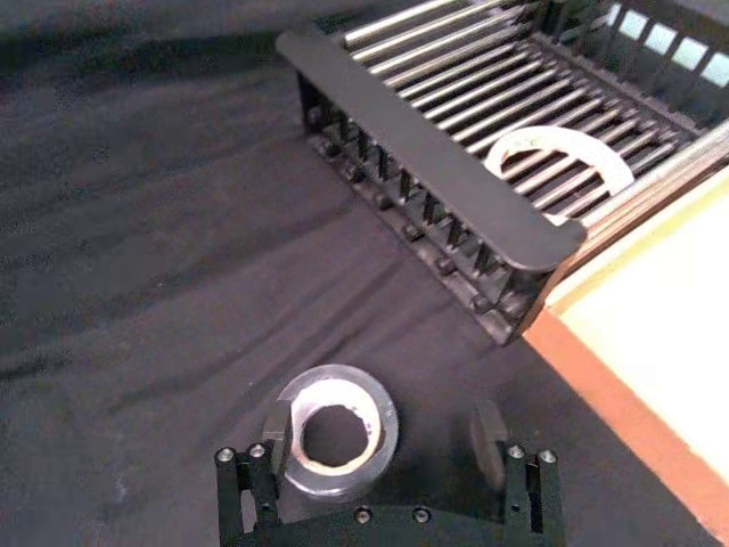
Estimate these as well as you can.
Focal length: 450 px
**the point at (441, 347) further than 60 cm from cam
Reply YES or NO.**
NO.

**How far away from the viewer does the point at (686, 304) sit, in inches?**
Approximately 10.4 in.

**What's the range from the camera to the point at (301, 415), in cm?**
Approximately 22.8 cm.

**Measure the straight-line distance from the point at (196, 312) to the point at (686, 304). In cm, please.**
Approximately 29.1 cm.

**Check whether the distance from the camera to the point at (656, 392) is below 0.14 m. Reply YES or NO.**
NO.

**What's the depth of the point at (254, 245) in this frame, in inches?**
Approximately 11.6 in.

